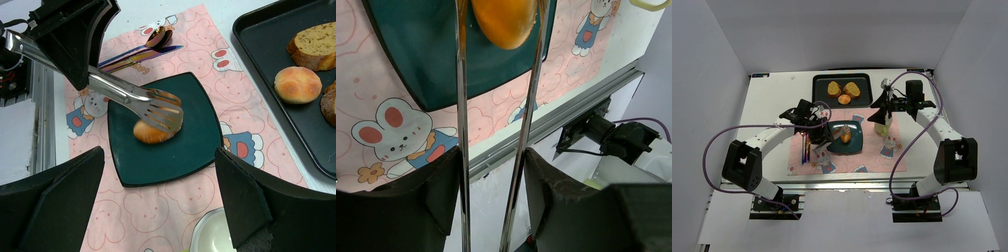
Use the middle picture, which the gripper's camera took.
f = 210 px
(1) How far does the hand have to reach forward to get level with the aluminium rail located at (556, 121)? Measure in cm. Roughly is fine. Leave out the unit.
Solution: 21
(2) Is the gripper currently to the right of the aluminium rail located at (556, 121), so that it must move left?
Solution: no
